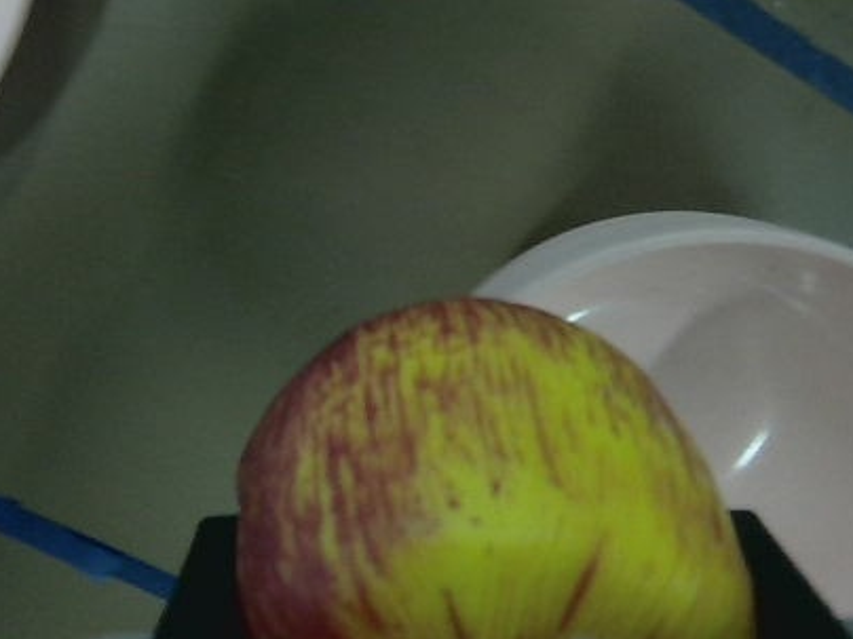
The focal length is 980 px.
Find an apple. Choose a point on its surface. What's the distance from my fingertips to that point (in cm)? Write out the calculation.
Where the fingertips would meet: at (473, 554), depth ≈ 16.0 cm
Apple: at (484, 517), depth ≈ 12.0 cm
Ahead = object depth - fingertip depth = 12.0 - 16.0 = -4.0 cm
Right of the fingertips ≈ -0.2 cm
Down from the fingertips ≈ -1.9 cm
Total distance = √(ahead² + right² + down²) = √((-4.0)² + (-0.2)² + (-1.9)²) = 4.4 cm
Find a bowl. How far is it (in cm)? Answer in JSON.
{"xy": [841, 410], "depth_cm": 27.2}
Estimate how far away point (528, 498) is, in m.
0.121
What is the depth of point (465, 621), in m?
0.118
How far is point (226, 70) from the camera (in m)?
0.262
